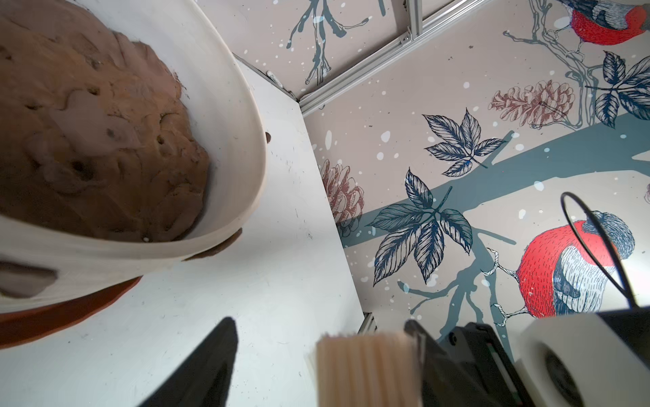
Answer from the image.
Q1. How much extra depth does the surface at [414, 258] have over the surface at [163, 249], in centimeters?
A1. Roughly 61.5 cm

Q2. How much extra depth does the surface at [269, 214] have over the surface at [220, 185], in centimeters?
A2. Roughly 24.7 cm

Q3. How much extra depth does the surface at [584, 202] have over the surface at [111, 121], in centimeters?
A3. Roughly 39.3 cm

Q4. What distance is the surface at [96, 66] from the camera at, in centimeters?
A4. Roughly 16.3 cm

